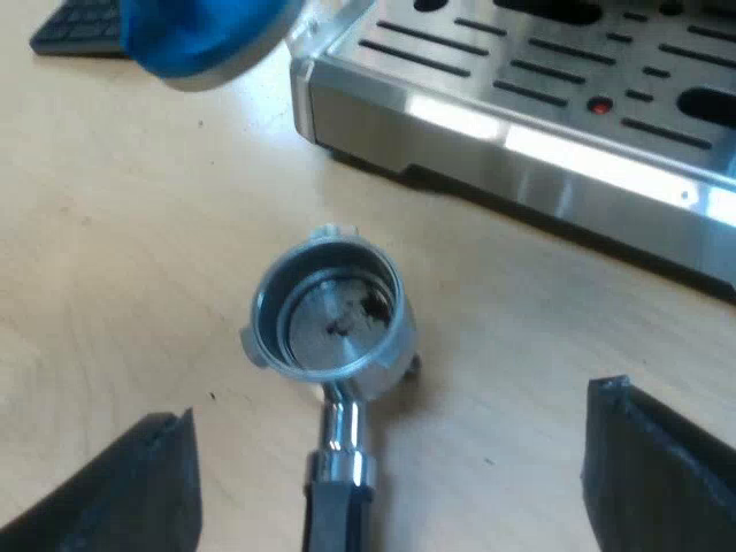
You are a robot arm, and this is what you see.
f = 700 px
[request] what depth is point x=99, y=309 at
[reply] 36.9 cm.
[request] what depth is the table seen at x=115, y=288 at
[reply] 37.6 cm.
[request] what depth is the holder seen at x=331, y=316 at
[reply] 27.6 cm.
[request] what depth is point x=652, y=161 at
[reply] 27.4 cm.
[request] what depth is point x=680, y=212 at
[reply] 26.7 cm.
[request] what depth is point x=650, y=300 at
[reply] 30.3 cm.
